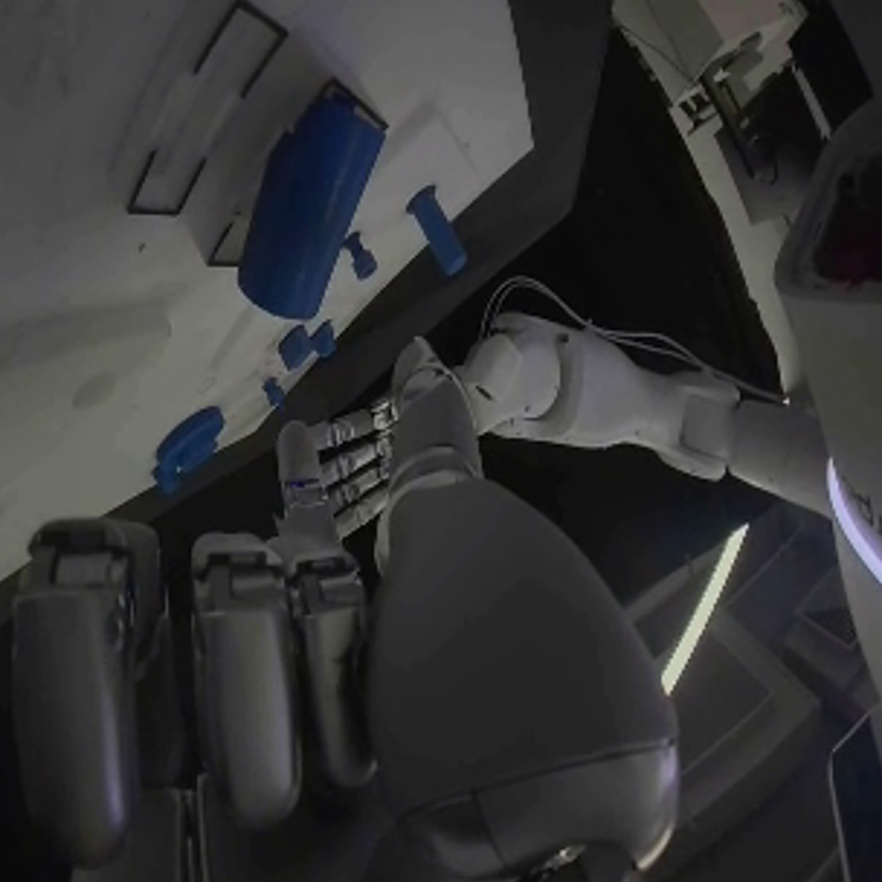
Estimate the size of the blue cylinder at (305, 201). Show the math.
True span ≈ 6.2 cm
Edge pixels: (265, 308), (347, 94)
Span in pixels = sqrt((347 - 265)^2 + (308 - 94)^2) = 229 px
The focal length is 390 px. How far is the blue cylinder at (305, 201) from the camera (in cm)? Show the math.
Distance from the camera = focal length * true span / span in pixels = 390 * 6.2 / 229 = 10.6 cm
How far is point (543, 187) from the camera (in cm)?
36.4
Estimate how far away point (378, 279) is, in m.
0.306
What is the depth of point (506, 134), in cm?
21.3
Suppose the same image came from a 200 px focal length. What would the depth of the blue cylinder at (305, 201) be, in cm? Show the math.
Distance from the camera = focal length * true span / span in pixels = 200 * 6.2 / 229 = 5.4 cm
